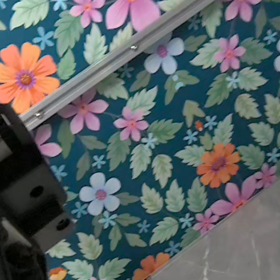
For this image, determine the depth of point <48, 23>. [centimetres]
70.9 centimetres
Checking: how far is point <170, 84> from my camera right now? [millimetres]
801 millimetres
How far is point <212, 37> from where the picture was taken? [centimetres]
80.8 centimetres
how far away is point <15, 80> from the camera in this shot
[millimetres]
709 millimetres
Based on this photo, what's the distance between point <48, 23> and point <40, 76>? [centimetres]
8.7 centimetres
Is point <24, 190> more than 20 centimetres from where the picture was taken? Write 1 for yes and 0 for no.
0
